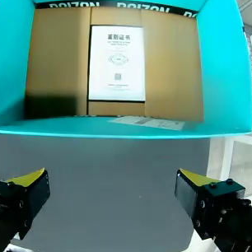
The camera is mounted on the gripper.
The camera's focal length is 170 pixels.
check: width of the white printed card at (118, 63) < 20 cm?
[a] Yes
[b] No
[a]
